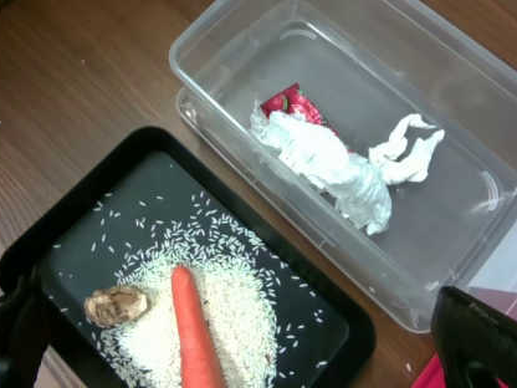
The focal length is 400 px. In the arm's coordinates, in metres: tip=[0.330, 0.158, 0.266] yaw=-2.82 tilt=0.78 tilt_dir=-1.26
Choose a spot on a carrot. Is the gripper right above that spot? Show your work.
Carrot: pixel (194, 355)
Spot straight below the gripper: (232, 300)
Gap right in the image: about -0.030 m
Gap up in the image: about -0.042 m
Image right, in the arm's axes = (cos(yaw), sin(yaw)) = (cos(-2.82), sin(-2.82)) = (-0.949, -0.316)
Image up, in the arm's axes = (-sin(yaw), cos(yaw)) = (0.316, -0.949)
Move = gap right * image right + gap up * image up = -0.030 * (-0.949, -0.316) + (-0.042) * (0.316, -0.949) = (0.015, 0.049) m
Goal = tip + move = (0.330, 0.158) + (0.015, 0.049) = (0.345, 0.207) m
Distance to move = sqrt(0.015^2 + 0.049^2) = 0.051 m
Lined up (within 0.02 m)? 0.051 >= 0.02, so no
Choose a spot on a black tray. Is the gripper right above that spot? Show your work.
Black tray: pixel (149, 169)
Spot straight below the gripper: (232, 300)
Gap right in the image: about -0.083 m
Gap up in the image: about 0.119 m
Image right, in the arm's axes = (cos(yaw), sin(yaw)) = (cos(-2.82), sin(-2.82)) = (-0.949, -0.316)
Image up, in the arm's axes = (-sin(yaw), cos(yaw)) = (0.316, -0.949)
Move = gap right * image right + gap up * image up = -0.083 * (-0.949, -0.316) + 0.119 * (0.316, -0.949) = (0.116, -0.087) m
Goal = tip + move = (0.330, 0.158) + (0.116, -0.087) = (0.446, 0.071) m
Distance to move = sqrt(0.116^2 + (-0.087)^2) = 0.145 m
Lined up (within 0.02 m)? 0.145 >= 0.02, so no
